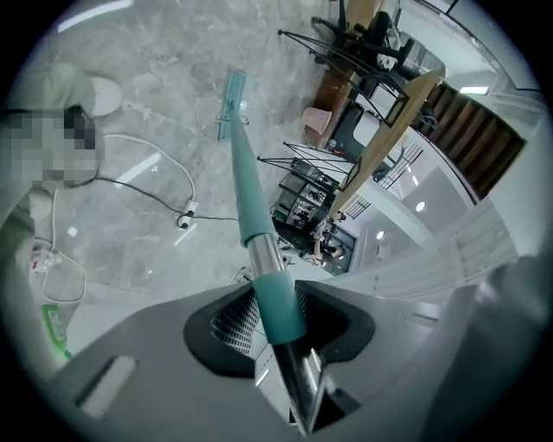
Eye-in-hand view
**Question:** Give me the range from the camera to the spot at pixel column 219, row 270. Answer in centimetres.
**Answer:** 167.8

**Question:** Give me the range from the camera to the teal sleeve @ column 278, row 302. Answer in centimetres.
**Answer:** 8.2

**Question:** Give me the range from the camera to the spot at pixel column 332, row 300. Answer in centimetres.
**Answer:** 6.9

**Question:** Give me the range from the camera to the spot at pixel column 207, row 243. Answer in centimetres.
**Answer:** 104.2

